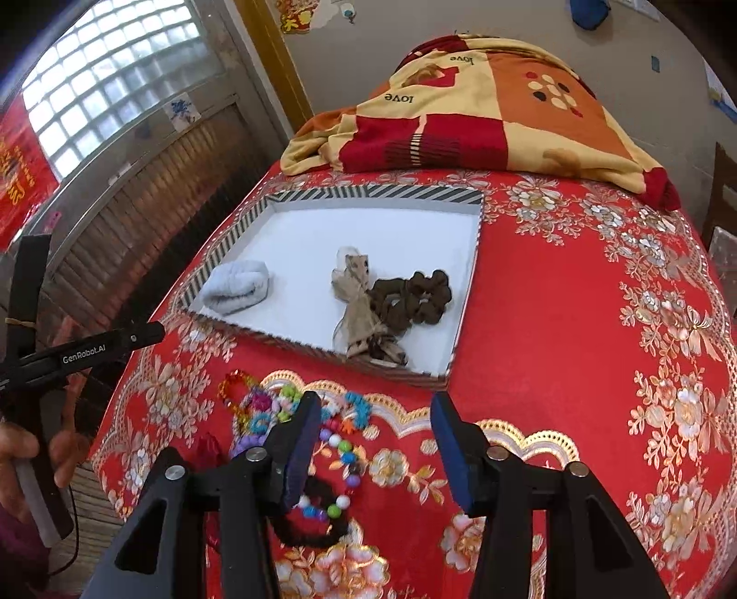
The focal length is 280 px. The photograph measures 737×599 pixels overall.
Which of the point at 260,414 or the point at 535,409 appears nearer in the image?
the point at 535,409

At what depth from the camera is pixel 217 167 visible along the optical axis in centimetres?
53.5

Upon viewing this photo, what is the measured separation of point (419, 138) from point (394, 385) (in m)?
0.369

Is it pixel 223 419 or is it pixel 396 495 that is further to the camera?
pixel 223 419

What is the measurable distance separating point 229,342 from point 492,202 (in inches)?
14.26

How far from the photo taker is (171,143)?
0.394 metres

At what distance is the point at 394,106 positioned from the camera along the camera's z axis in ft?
1.332

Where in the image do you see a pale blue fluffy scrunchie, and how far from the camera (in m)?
(237, 286), 0.295 m

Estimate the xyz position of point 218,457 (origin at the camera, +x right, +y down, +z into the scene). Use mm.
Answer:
(-121, 104, 185)

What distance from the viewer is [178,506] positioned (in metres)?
0.050

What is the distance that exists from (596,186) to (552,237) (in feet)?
0.613

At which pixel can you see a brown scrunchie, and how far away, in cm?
(415, 295), 24.1 cm

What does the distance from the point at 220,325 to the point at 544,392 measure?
0.316 metres

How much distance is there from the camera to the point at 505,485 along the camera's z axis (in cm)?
6.2

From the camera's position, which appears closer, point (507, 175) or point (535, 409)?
point (535, 409)

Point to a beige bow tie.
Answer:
[359,314]

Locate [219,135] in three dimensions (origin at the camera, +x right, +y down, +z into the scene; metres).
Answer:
(-0.370, -0.465, 0.502)

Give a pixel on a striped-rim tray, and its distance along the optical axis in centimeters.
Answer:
[369, 191], 33.9 centimeters

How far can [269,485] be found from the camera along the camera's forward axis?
0.221 feet

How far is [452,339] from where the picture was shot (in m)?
0.228

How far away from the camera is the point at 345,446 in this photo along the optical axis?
7.69 inches
